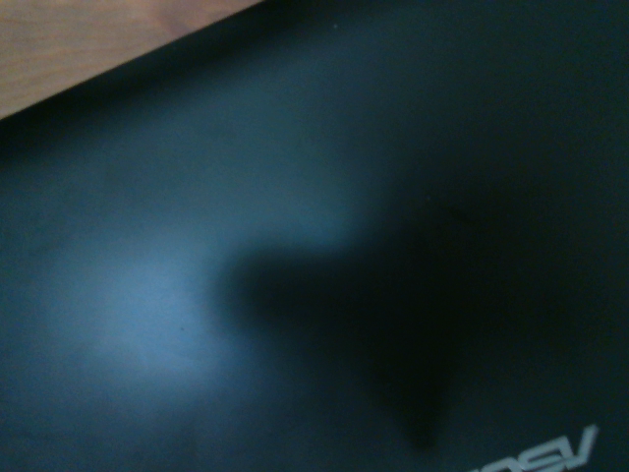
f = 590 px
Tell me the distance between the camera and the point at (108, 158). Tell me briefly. About 18.7 cm from the camera.
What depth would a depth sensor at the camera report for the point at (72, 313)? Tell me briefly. Maybe 19.2 cm.
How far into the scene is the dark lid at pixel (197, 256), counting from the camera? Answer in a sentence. The camera is 18.9 cm from the dark lid at pixel (197, 256).
